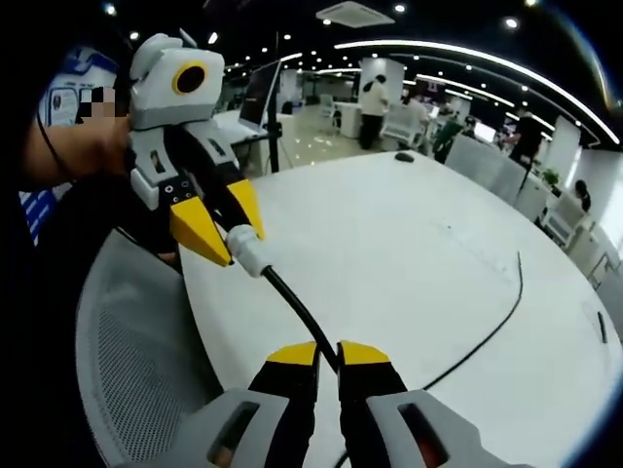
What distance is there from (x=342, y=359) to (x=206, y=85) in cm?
21.1

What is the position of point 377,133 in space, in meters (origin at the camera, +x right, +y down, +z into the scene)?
(1.012, -1.962, 3.235)

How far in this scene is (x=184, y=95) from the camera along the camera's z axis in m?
0.10

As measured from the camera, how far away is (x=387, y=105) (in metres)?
2.69

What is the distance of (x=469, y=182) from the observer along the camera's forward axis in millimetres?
802

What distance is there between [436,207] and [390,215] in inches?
7.63

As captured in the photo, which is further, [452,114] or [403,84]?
[403,84]

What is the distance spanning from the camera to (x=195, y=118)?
0.417 feet

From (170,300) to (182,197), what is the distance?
10.31 inches

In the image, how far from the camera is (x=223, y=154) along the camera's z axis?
0.14 metres

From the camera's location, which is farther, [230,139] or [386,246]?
[230,139]

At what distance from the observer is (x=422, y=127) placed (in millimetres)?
2492

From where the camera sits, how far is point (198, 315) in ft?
0.90

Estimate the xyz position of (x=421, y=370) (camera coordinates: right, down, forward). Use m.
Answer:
(0.143, 0.181, 0.225)

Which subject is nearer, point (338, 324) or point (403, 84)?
point (338, 324)

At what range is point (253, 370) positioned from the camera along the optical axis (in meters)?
0.22

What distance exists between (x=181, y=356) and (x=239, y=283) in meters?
0.16
